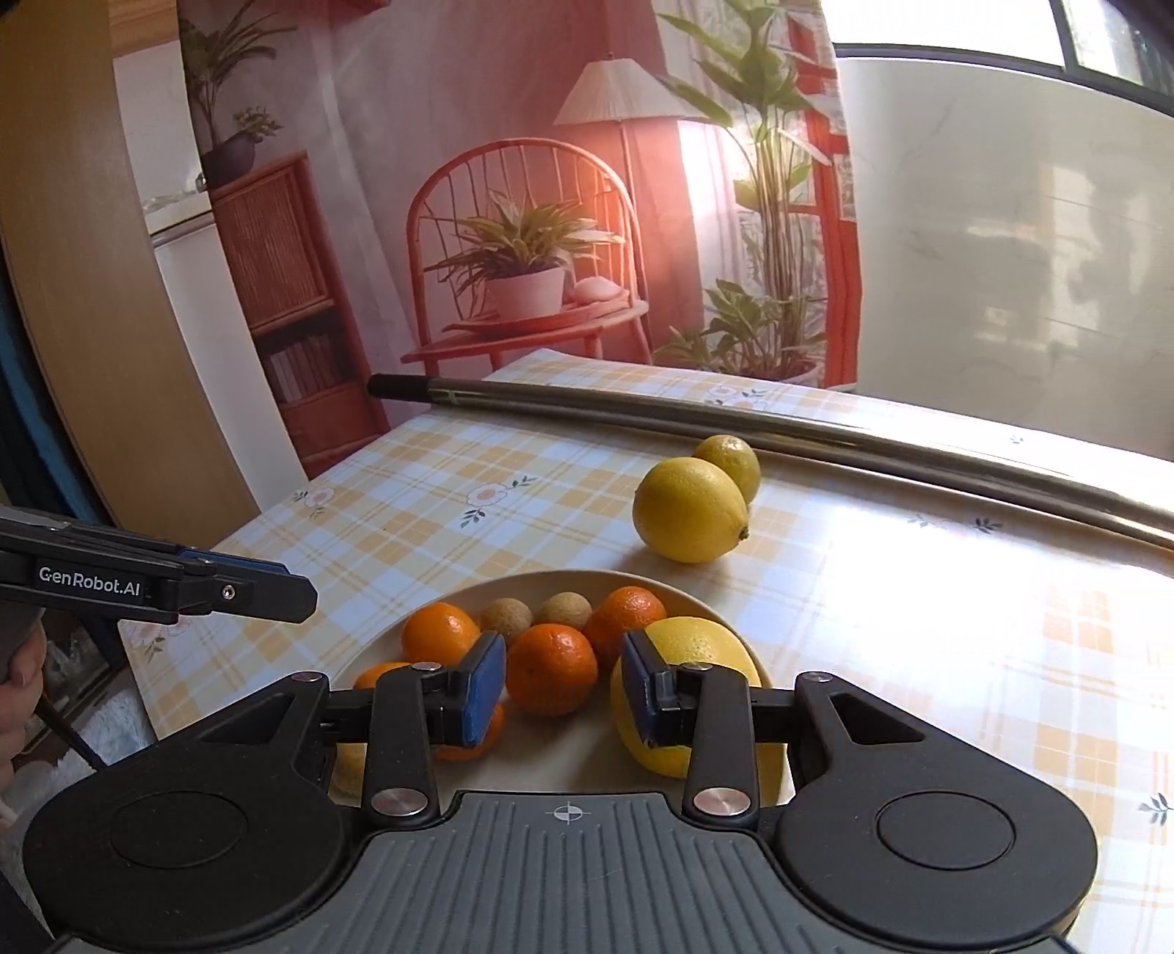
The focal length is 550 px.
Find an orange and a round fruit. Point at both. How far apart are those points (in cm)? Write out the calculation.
Orange: at (552, 671), depth ~ 20.9 cm
Round fruit: at (690, 514), depth ~ 27.2 cm
Offset across the image ~ 9.2 cm
Depth offset = 27.2 - 20.9 = 6.3 cm
Total distance = sqrt(offset across the image**2 + depth offset**2) = sqrt(9.2**2 + 6.3**2) = 11.2 cm
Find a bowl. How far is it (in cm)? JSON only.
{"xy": [577, 753], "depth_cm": 20.8}
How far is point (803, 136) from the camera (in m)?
0.809
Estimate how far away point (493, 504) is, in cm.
39.1
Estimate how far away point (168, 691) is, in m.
0.276
